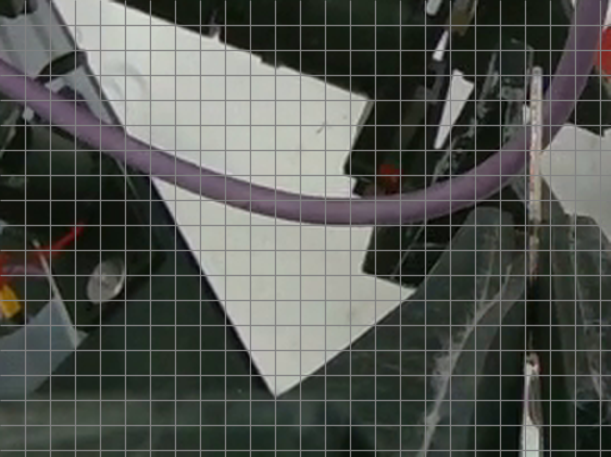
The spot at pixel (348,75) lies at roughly 0.32 meters from the camera.
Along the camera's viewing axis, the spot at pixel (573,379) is 0.08 meters out.
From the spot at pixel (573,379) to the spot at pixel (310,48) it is 0.24 meters.
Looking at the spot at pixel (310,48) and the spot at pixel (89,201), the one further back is the spot at pixel (89,201).
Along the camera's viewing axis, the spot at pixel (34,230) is 0.67 meters out.
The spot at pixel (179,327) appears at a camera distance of 0.60 meters.
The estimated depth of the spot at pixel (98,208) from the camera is 0.68 meters.
